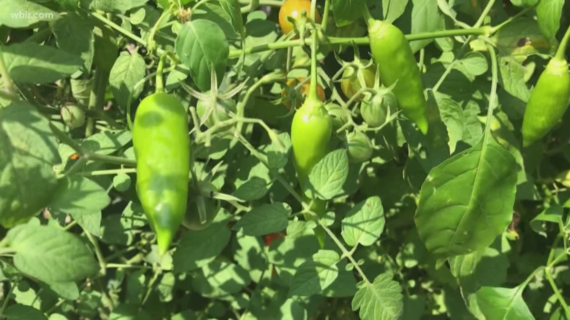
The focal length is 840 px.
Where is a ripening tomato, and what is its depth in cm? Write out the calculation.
Location: (302, 91)
Opposite edges: (281, 93), (324, 89)
Span in pixels = sqrt((324 - 281)**2 + (93 - 89)**2) = 43 px
Real span ~ 2.7 cm
Depth = focal length * real span / span in pixels = 840 * 2.7 / 43 = 52.7 cm
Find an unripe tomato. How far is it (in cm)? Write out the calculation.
Location: (195, 209)
Opposite edges: (188, 228), (215, 187)
Span in pixels = sqrt((215 - 188)**2 + (228 - 187)**2) = 49 px
Real span ~ 2.6 cm
Depth = focal length * real span / span in pixels = 840 * 2.6 / 49 = 44.6 cm
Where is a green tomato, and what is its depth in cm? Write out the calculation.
Location: (219, 109)
Opposite edges: (196, 113), (236, 109)
Span in pixels = sqrt((236 - 196)**2 + (113 - 109)**2) = 40 px
Real span ~ 2.1 cm
Depth = focal length * real span / span in pixels = 840 * 2.1 / 40 = 44.1 cm
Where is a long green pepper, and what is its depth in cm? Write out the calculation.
Location: (162, 161)
Opposite edges: (162, 57), (165, 252)
Span in pixels = sqrt((165 - 162)**2 + (252 - 57)**2) = 195 px
Real span ~ 9.8 cm
Depth = focal length * real span / span in pixels = 840 * 9.8 / 195 = 42.2 cm
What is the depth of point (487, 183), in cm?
47.4
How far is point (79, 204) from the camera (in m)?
0.379
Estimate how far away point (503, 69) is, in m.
0.496
